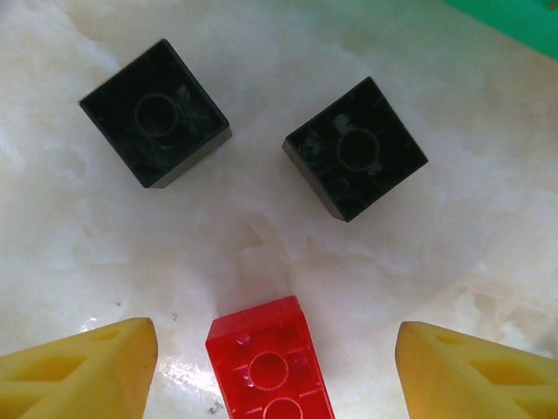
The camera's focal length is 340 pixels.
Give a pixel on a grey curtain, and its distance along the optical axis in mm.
I can't answer that: there isn't a grey curtain in the photo.
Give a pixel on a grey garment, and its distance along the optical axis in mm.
This photo doesn't show any grey garment.
Point to the loose red brick, then give the depth in mm.
column 261, row 349, 106 millimetres
How far away does the spot at pixel column 354, row 375 sit from the point where this was shot, in mm?
132 millimetres.
